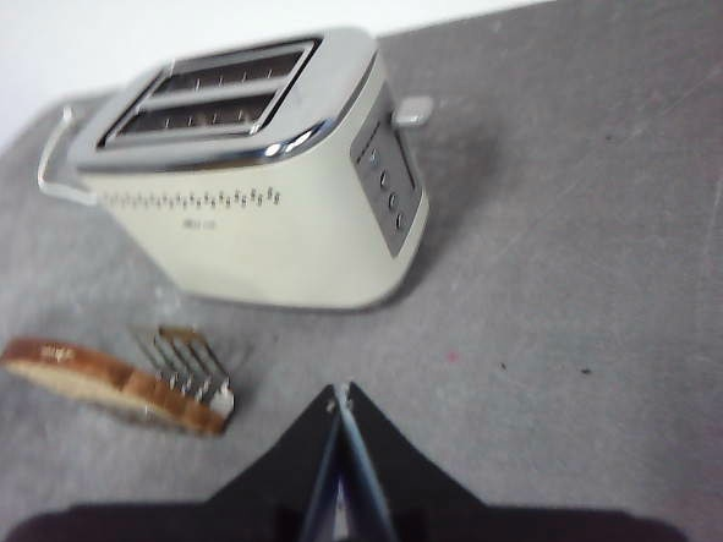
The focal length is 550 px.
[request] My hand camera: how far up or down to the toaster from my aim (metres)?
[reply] 0.019 m up
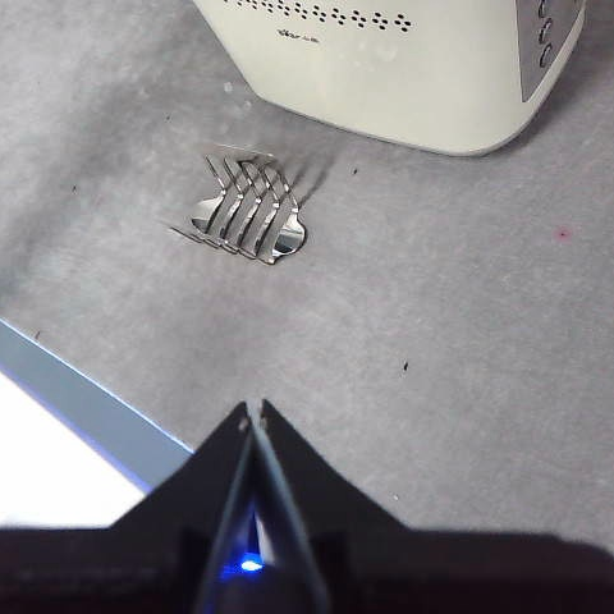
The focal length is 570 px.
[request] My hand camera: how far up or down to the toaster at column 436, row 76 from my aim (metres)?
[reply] 0.074 m up
